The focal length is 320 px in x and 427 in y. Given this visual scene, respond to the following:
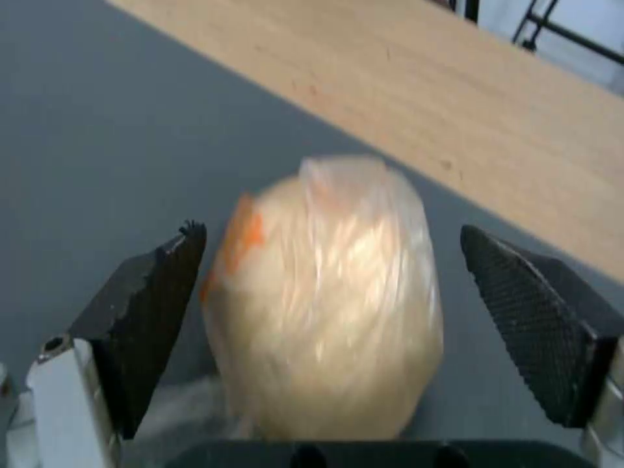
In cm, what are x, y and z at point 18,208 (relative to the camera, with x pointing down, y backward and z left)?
(-0.7, -12.3, 11.7)

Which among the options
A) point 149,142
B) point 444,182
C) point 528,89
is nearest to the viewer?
point 149,142

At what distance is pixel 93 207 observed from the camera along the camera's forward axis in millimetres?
131

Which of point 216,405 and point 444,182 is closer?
point 216,405

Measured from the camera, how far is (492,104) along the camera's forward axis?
0.810ft

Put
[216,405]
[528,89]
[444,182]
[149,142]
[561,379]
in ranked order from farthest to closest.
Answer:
[528,89] > [444,182] > [149,142] > [216,405] > [561,379]

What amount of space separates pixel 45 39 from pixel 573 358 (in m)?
0.255

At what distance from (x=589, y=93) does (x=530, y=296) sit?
1.014 feet

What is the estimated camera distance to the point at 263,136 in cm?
17.3

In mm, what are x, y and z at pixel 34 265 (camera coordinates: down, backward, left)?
(9, -114, 103)

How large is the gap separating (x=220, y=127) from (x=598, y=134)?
0.996ft

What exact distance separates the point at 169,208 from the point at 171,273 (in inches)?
1.90

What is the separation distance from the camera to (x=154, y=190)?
5.55 inches

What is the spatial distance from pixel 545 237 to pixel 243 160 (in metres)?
0.176

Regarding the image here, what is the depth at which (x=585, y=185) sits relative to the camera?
8.64 inches

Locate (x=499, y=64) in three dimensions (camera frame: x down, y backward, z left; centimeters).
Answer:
(-11.5, -28.7, -16.9)

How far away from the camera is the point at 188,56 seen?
19.3 cm

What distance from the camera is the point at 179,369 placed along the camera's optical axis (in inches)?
4.30

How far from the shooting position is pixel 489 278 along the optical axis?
0.366 ft

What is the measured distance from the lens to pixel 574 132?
0.255 metres

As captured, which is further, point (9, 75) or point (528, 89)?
point (528, 89)

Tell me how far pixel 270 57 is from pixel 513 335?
0.608 feet

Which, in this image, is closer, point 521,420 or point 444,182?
point 521,420
